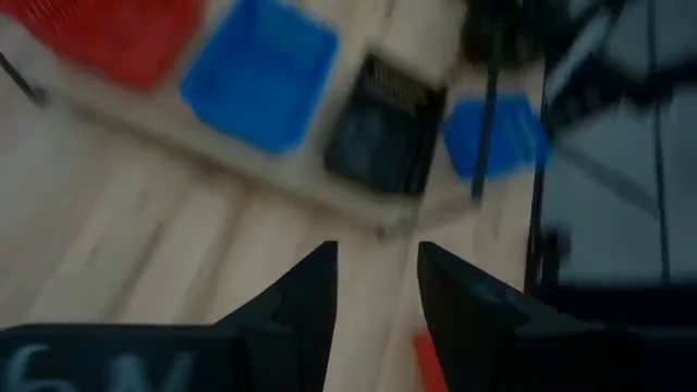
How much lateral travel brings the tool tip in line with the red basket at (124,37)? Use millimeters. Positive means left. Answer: +238
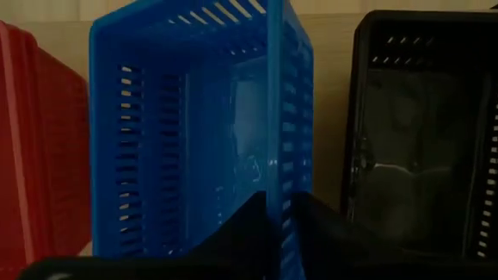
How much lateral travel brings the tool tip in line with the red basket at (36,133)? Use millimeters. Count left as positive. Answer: +136
